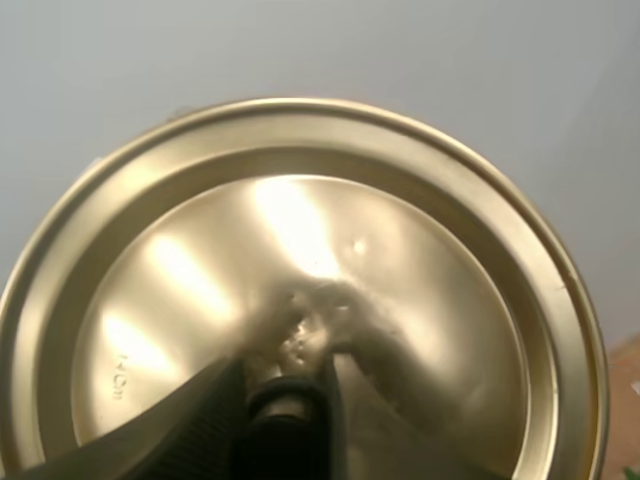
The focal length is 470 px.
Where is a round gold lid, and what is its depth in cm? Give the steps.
Location: (285, 233)
Edges: (17, 266), (599, 343)
Apparent size = √((599 − 17)² + (343 − 266)²) = 587 px
True size ≈ 17.6 cm
Depth = focal length × true size ÷ apparent size = 470 × 17.6 ÷ 587 = 14.1 cm
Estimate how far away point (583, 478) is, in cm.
13.8
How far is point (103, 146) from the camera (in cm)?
33.4
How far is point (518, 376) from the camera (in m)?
0.15
